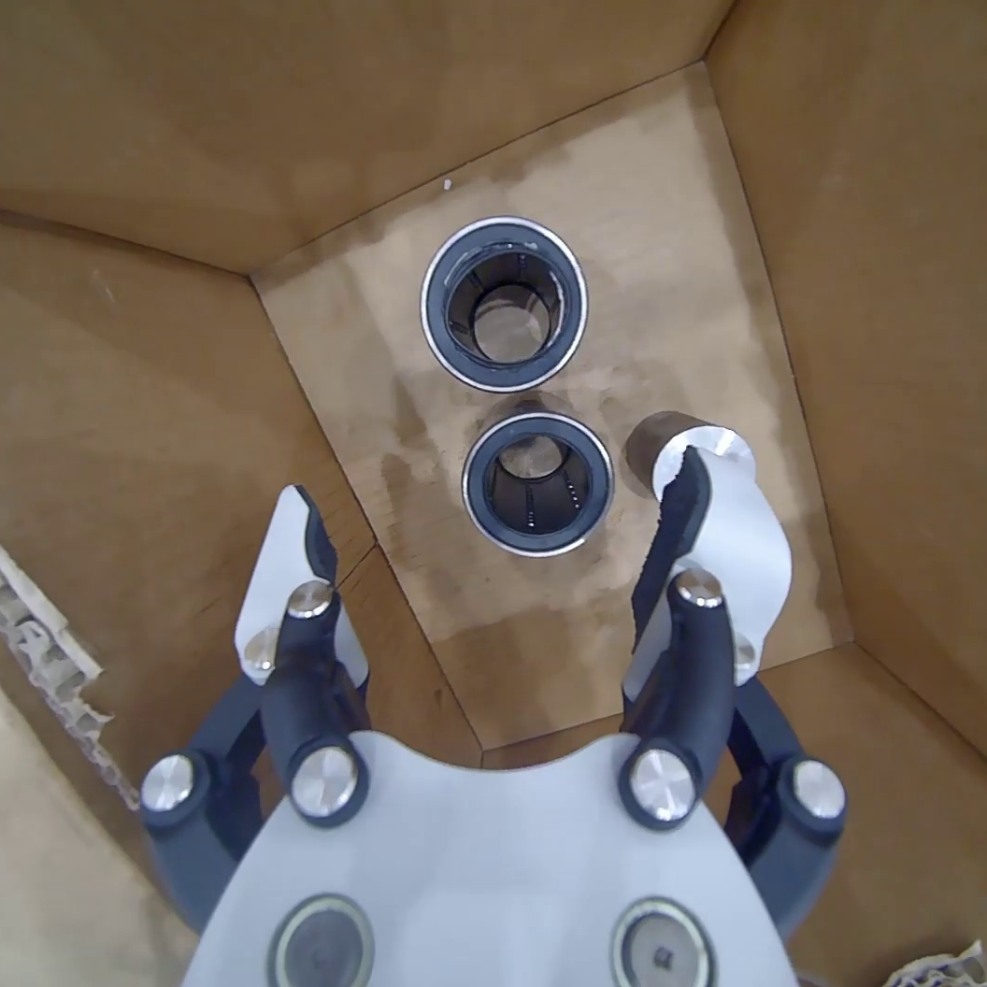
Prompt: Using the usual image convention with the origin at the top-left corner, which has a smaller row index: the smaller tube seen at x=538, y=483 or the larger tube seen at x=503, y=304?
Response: the larger tube

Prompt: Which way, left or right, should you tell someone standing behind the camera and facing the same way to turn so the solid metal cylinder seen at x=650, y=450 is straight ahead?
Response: right

